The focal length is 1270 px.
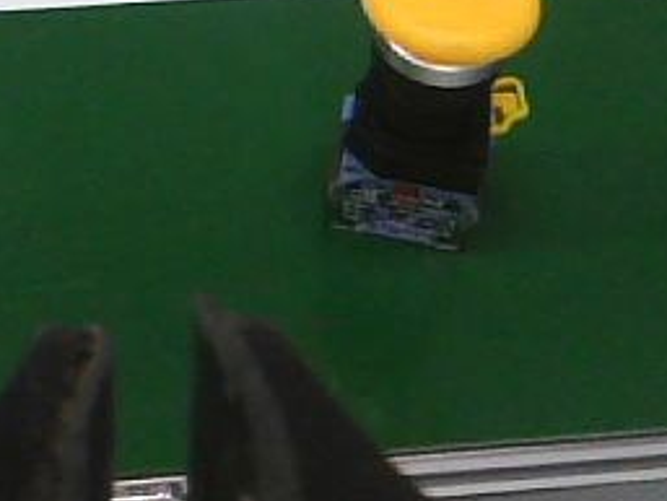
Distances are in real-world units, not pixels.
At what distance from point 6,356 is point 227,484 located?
7.92 inches

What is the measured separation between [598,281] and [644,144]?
5.0 centimetres

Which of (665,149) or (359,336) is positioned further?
(665,149)

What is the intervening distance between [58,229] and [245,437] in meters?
0.229

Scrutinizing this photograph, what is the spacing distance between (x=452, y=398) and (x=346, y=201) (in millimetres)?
54

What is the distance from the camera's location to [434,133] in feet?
0.985

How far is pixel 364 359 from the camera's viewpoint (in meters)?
0.307

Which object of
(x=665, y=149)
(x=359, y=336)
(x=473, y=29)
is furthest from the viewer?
(x=665, y=149)

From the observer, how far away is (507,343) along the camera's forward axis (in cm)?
31.5

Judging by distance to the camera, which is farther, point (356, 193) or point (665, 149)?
point (665, 149)

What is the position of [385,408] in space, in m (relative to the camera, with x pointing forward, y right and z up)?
(0.300, 0.011, -0.036)

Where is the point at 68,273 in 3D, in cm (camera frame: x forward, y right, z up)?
(31.1, -6.5, -0.6)

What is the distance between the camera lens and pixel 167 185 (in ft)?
1.086

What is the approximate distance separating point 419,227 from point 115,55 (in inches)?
3.99

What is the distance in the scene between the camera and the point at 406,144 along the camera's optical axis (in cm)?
30.5

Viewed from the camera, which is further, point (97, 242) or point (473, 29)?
point (97, 242)

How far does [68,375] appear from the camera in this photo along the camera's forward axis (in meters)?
0.102

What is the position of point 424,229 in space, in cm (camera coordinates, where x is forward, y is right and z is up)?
(32.4, 2.2, 0.5)

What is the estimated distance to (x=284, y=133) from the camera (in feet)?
1.136

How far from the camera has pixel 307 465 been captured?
90mm

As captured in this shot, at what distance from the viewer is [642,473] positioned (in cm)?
31.6

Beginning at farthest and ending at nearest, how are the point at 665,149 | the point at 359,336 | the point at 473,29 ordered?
the point at 665,149
the point at 359,336
the point at 473,29

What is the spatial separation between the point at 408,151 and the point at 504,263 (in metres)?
0.042
